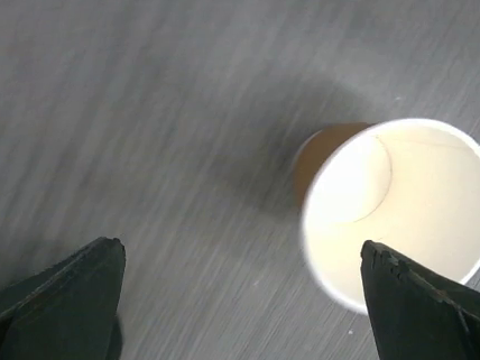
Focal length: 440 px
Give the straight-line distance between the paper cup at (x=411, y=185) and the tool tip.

5.4 in away.

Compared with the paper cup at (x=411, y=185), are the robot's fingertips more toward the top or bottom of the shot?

The robot's fingertips are closer to the bottom edge than the paper cup at (x=411, y=185).

